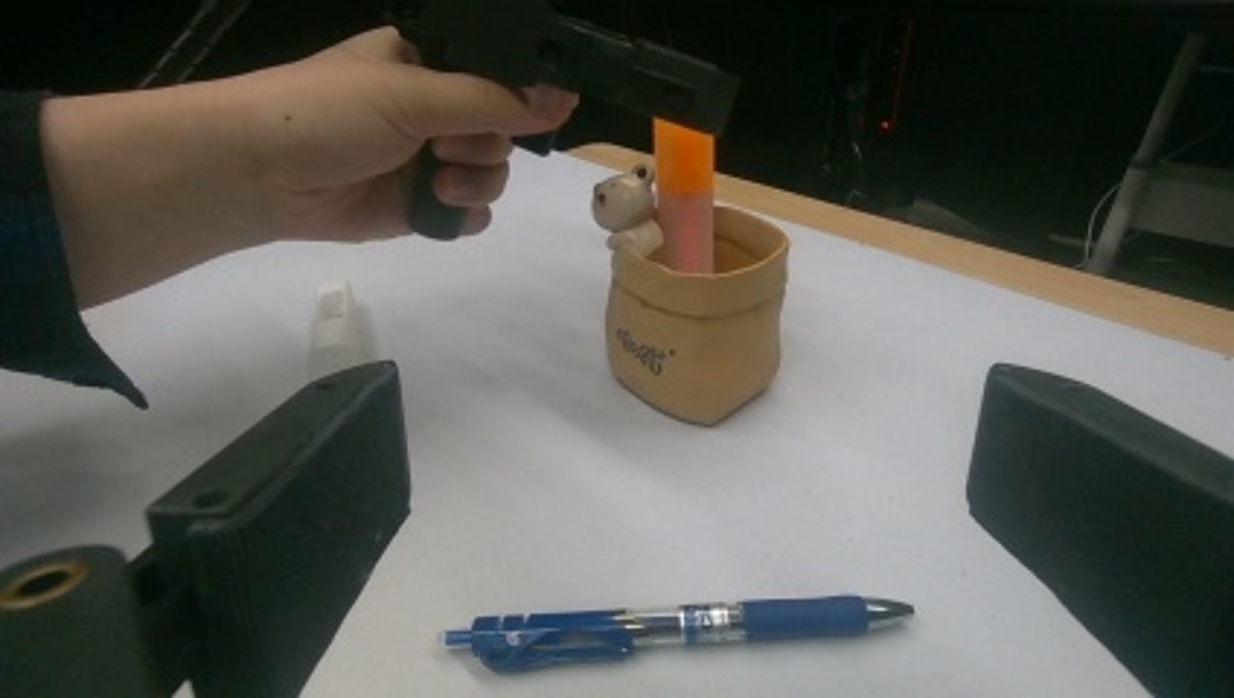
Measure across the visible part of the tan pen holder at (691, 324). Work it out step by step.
True size: about 7.4 cm
Edges: (609, 307), (778, 321)
Size in pixels = sqrt((778 - 609)^2 + (321 - 307)^2) = 170 px
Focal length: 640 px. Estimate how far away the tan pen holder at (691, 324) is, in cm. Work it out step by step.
Distance = focal length * true size / size in pixels = 640 * 7.4 / 170 = 27.9 cm
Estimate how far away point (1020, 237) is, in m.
1.63
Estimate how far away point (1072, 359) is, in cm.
31.8
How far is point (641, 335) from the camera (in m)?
0.28
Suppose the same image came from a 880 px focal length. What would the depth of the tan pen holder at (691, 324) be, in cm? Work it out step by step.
Distance = focal length * true size / size in pixels = 880 * 7.4 / 170 = 38.3 cm
